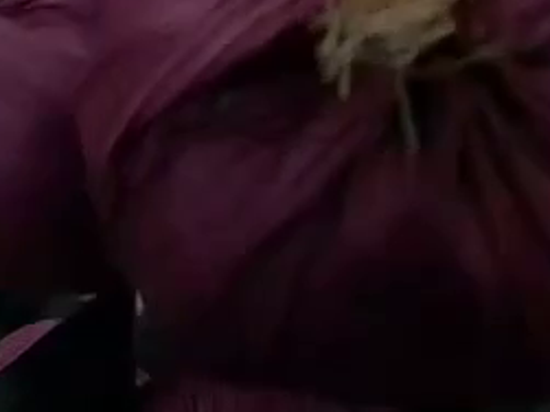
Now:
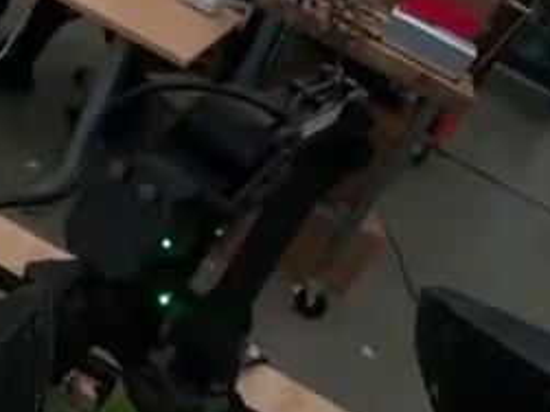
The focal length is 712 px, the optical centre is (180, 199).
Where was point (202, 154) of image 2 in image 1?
moved
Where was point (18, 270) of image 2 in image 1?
out of view
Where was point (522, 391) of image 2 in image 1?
on the gripper
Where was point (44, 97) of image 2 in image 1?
out of view
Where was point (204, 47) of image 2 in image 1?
out of view
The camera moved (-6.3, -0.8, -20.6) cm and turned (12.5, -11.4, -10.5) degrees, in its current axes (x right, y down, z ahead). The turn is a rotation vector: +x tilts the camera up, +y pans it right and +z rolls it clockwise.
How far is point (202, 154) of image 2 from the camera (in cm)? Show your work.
In image 1: it moved, so can't triangulate
Depth ≈ 47.0 cm
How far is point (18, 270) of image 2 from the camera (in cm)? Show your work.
In image 1: out of view, so can't triangulate
Depth ≈ 97.2 cm
